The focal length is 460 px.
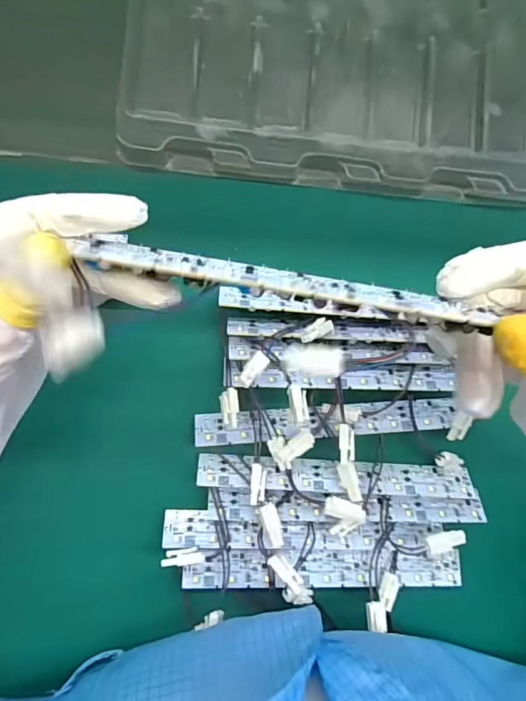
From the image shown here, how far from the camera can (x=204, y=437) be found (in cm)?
31.2

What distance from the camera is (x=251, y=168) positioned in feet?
1.074

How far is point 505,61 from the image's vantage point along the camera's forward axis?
0.356 m

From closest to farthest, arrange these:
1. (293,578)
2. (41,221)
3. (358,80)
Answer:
(41,221), (293,578), (358,80)

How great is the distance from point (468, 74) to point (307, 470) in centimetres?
32.4

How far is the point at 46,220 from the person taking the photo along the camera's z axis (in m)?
0.183

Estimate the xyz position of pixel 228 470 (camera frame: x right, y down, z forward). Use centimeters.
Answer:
(-2.4, 8.2, 31.6)

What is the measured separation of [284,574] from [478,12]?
43.9cm

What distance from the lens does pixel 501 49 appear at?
35.8 cm

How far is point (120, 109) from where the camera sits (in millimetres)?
317

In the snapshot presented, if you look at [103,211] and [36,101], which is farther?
[36,101]

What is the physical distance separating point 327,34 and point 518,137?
0.167 meters

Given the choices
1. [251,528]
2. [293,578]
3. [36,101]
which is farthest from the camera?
[36,101]

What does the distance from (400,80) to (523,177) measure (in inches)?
4.65

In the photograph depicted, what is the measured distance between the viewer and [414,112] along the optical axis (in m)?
0.351

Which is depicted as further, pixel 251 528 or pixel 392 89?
pixel 392 89

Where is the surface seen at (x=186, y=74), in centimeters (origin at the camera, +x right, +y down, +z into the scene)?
(-5.5, -20.1, 33.8)

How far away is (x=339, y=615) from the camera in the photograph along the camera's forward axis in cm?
32.4

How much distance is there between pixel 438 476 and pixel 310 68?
1.022ft

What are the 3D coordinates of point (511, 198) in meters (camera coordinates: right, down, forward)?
(0.182, -0.111, 0.340)

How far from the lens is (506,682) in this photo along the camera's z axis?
0.298 metres

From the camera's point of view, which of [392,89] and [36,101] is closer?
[392,89]

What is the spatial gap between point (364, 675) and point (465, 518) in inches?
5.76
